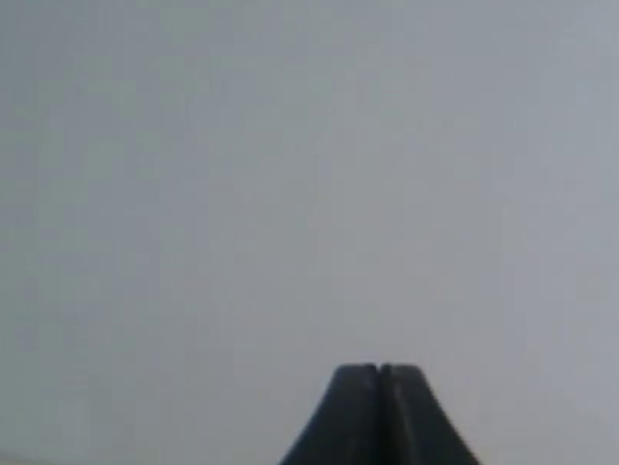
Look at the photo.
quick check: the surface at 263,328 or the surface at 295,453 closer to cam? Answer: the surface at 295,453
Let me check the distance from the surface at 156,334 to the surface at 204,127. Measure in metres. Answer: 0.198 m
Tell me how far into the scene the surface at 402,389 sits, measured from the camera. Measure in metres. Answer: 0.106 m
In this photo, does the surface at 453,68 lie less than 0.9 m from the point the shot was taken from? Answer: yes
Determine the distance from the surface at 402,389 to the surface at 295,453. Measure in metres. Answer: 0.023 m
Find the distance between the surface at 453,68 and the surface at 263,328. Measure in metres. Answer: 0.290 m
